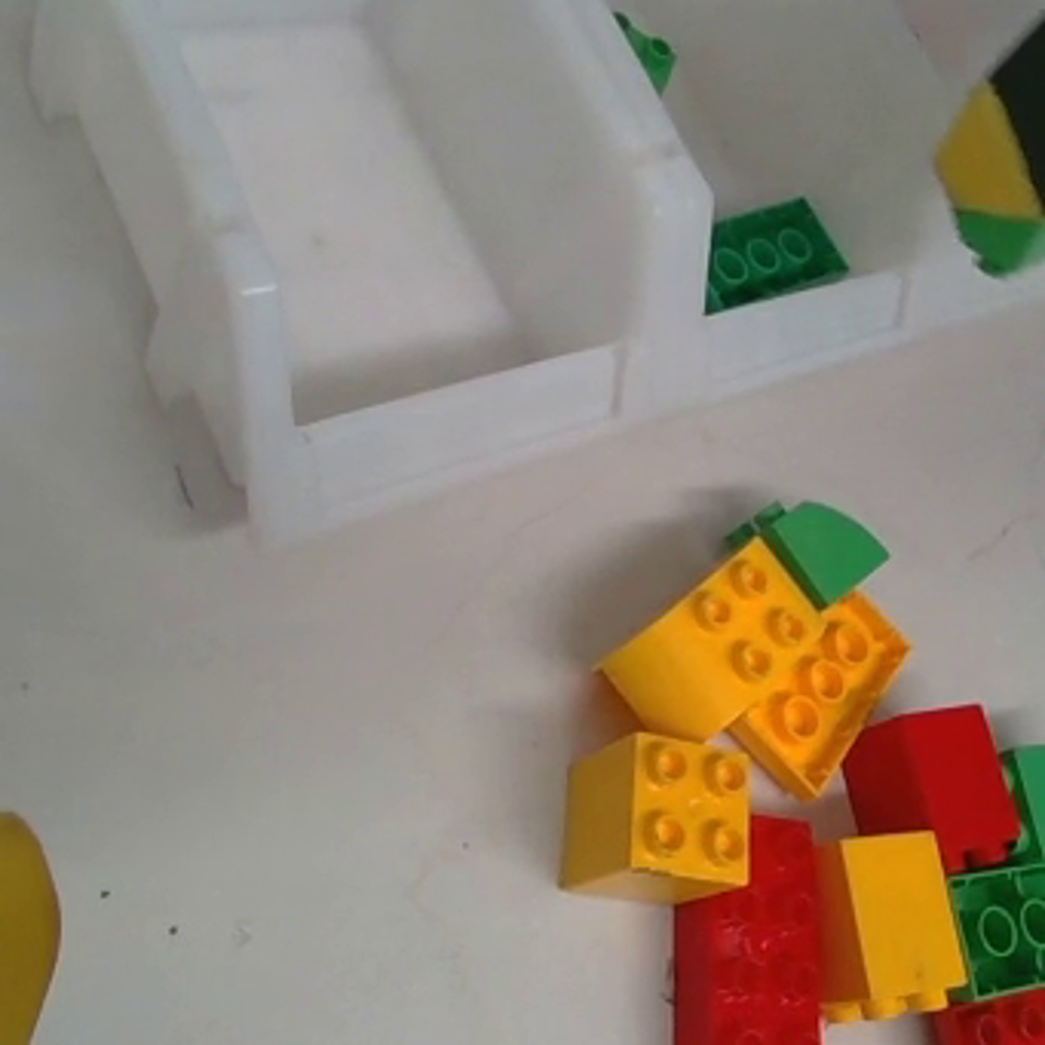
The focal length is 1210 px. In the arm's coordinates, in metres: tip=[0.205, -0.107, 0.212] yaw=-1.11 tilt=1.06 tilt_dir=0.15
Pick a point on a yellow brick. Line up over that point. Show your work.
Yellow brick: at (660, 807)
Where the gripper would land: (186, 1037)
Gap right in the picture: about 0.092 m
Gap up in the picture: about 0.048 m
Picture right, in the arm's axes = (cos(yaw), sin(yaw)) = (cos(-1.11), sin(-1.11)) = (0.445, -0.896)
Picture up, in the arm's axes = (-sin(yaw), cos(yaw)) = (0.896, 0.445)
Move = gap right * picture right + gap up * picture up = 0.092 * (0.445, -0.896) + 0.048 * (0.896, 0.445) = (0.084, -0.061) m
Goal = tip + move = (0.205, -0.107) + (0.084, -0.061) = (0.289, -0.168) m
Distance to move = sqrt(0.084^2 + (-0.061)^2) = 0.104 m
Lined up before moving (within 0.02 m)? 0.104 >= 0.02, so no
